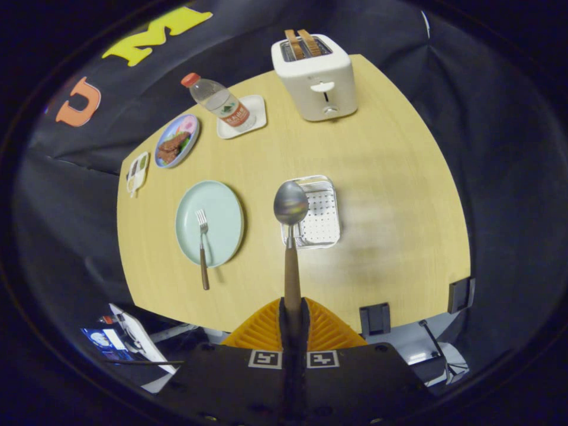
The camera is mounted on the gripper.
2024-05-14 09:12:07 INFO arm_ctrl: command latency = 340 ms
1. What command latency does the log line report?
340 ms
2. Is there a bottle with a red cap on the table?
Yes, a bottle with a red cap is on the table.
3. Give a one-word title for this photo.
Tabletop
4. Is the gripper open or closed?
Closed on a handle
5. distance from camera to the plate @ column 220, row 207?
~0.397 m
